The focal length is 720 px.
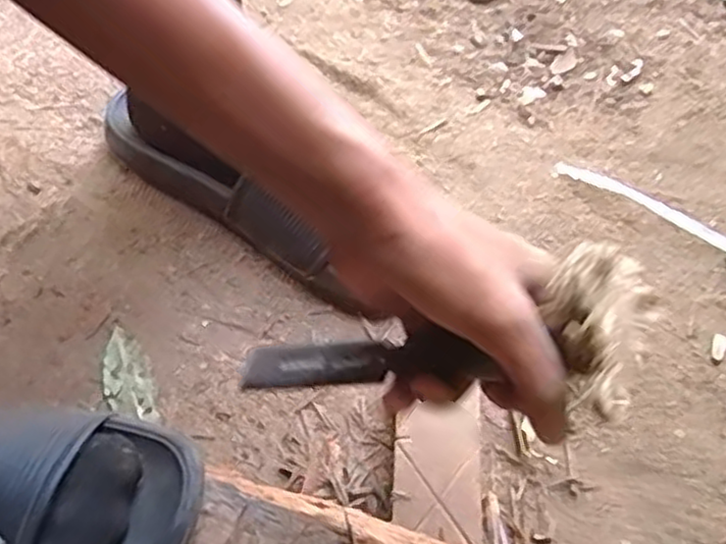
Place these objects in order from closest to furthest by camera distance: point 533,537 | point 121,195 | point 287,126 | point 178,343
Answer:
point 287,126
point 533,537
point 178,343
point 121,195

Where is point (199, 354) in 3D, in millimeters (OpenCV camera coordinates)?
(-110, 55, 490)

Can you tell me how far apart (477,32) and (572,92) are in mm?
110

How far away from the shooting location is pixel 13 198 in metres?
0.541

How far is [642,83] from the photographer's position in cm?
63.6

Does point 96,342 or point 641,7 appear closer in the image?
point 96,342

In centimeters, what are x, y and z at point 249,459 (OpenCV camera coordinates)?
(-7.2, 11.9, 45.8)

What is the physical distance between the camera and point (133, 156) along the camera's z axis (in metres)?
0.541

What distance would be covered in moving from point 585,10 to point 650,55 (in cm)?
7.8

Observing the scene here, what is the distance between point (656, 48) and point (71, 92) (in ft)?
1.698

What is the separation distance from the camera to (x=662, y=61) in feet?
2.137

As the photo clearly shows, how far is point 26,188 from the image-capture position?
544 millimetres

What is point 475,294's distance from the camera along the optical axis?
0.257 metres

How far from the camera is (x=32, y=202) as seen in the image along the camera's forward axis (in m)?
0.540

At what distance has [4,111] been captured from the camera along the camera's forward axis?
0.579 meters

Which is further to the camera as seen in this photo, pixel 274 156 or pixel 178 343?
pixel 178 343

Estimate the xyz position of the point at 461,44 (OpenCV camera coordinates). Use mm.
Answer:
(92, -212, 664)

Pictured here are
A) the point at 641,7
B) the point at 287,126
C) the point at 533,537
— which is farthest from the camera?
the point at 641,7

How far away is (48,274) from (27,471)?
20.4 cm

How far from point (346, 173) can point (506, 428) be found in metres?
0.268

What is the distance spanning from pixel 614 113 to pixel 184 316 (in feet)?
1.329

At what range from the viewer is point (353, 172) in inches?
10.31
